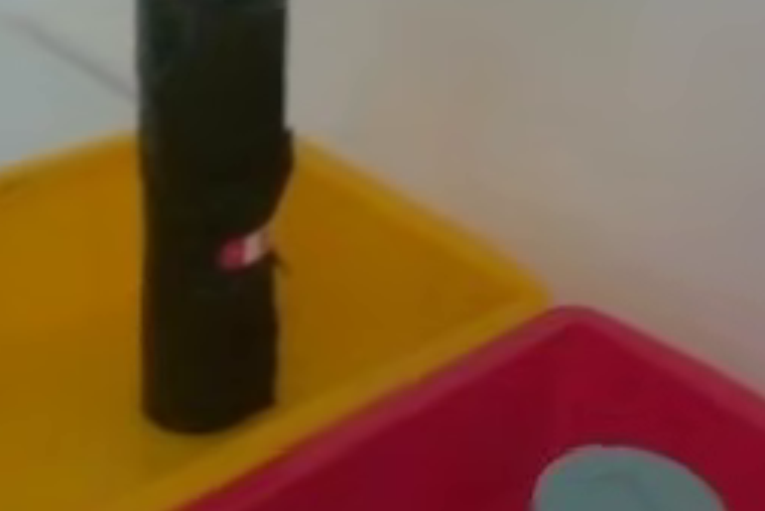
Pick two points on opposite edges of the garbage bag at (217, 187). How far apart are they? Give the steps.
True size ~ 4.4 cm
Opposite edges: (144, 190), (286, 186)
Apparent size = sqrt((286 - 144)**2 + (190 - 186)**2) = 142 px
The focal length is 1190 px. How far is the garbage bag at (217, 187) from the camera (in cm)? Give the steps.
Depth = focal length * true size / apparent size = 1190 * 4.4 / 142 = 36.9 cm
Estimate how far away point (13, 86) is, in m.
0.63
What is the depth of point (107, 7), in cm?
62.5
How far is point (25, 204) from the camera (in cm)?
44.1
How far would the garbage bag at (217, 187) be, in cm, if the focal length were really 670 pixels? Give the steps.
Depth = focal length * true size / apparent size = 670 * 4.4 / 142 = 20.8 cm
